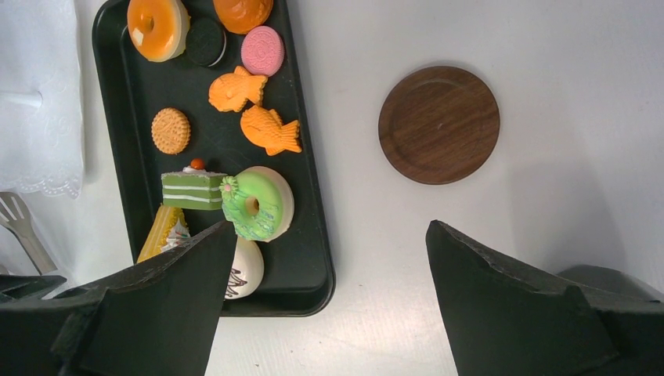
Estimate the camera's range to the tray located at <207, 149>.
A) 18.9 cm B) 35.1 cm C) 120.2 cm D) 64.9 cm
B
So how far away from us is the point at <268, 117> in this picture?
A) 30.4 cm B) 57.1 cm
A
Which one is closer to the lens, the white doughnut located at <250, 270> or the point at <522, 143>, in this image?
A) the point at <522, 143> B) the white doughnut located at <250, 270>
A
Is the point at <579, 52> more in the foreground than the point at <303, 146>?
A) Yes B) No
A
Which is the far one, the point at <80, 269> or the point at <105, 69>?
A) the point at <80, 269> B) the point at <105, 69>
A
